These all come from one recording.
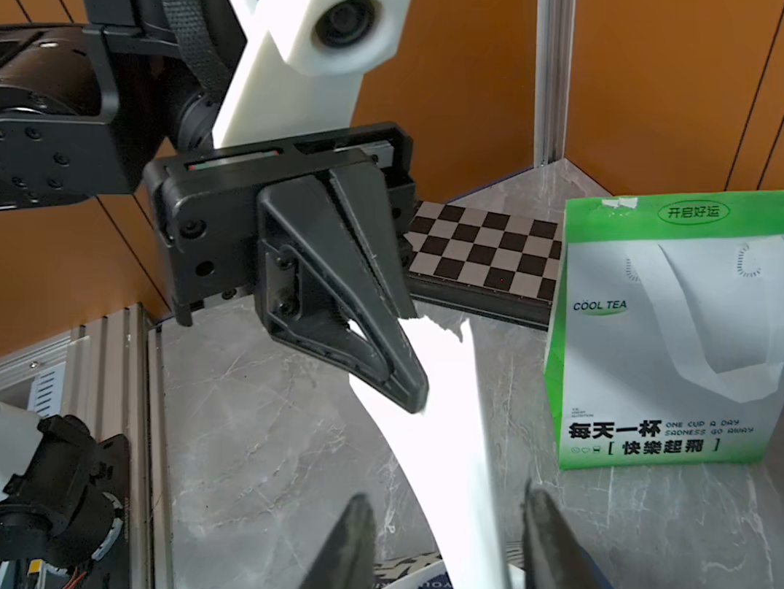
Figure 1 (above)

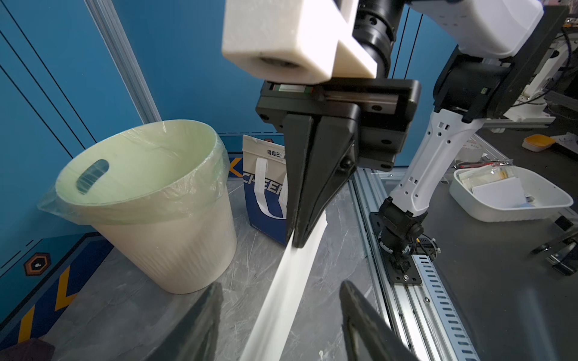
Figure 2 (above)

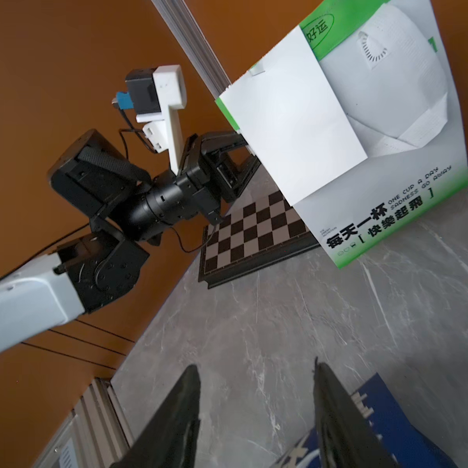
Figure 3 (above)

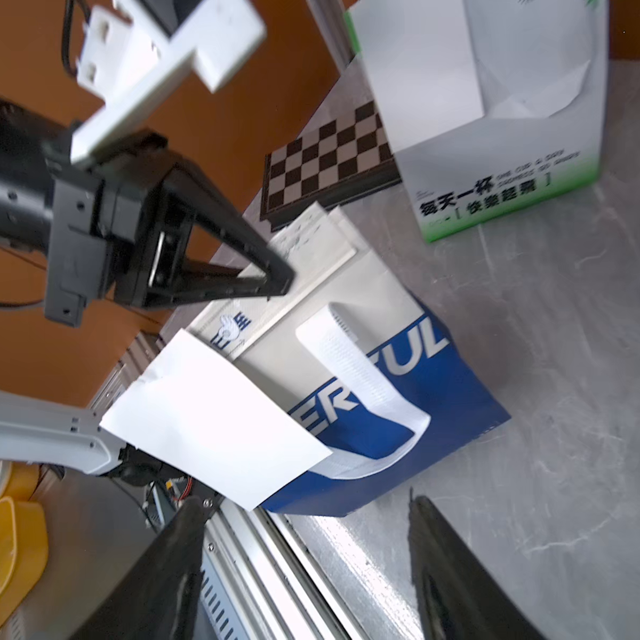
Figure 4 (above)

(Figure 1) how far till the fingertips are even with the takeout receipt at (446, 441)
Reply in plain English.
Roughly 3.4 cm.
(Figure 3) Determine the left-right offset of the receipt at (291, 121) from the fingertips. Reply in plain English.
3.1 cm right, roughly.
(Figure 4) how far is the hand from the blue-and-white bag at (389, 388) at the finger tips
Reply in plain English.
The blue-and-white bag at (389, 388) is 15.2 cm away.
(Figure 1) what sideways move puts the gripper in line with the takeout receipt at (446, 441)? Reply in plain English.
That's 0.2 cm left.
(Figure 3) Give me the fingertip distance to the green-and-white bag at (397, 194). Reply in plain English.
The gap is 27.7 cm.
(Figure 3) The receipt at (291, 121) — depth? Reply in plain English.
It's roughly 25.4 cm from the lens.
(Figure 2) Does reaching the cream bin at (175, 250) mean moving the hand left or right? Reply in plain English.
For the cream bin at (175, 250), it's left.
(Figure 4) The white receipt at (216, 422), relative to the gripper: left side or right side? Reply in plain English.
Left!
